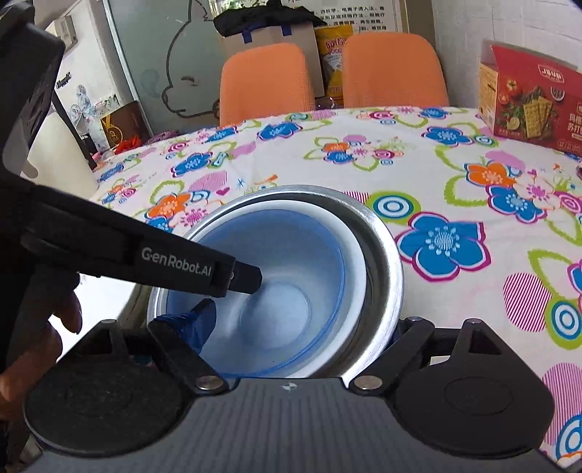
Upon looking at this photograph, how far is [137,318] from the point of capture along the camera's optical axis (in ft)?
0.57

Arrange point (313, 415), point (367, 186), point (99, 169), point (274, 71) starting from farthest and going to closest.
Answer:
point (274, 71) → point (99, 169) → point (367, 186) → point (313, 415)

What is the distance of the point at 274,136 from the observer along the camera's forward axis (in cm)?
44.4

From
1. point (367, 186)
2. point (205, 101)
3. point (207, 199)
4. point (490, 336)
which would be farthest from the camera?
point (205, 101)

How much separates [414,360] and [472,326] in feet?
0.10

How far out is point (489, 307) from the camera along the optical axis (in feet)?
0.51

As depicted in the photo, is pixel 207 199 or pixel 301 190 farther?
pixel 207 199

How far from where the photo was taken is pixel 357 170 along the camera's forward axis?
31.9 cm

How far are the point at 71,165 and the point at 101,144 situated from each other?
5.933 feet

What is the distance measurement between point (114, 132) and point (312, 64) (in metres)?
1.32

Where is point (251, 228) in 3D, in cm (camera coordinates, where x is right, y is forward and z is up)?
(-2.3, 15.9, 0.5)

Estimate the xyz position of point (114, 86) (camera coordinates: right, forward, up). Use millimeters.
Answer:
(-1251, 1390, 1066)

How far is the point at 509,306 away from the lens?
0.15 m

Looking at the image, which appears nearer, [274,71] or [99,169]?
[99,169]

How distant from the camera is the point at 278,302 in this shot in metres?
0.15

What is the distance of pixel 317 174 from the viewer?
328mm

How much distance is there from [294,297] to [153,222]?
259 mm

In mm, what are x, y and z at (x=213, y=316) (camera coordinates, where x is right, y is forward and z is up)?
(-40, 130, -40)

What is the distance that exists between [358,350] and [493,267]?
166mm

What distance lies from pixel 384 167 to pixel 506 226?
16.3cm

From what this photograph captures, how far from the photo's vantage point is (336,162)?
341 millimetres

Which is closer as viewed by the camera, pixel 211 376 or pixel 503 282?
pixel 211 376

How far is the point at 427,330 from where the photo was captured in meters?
0.08
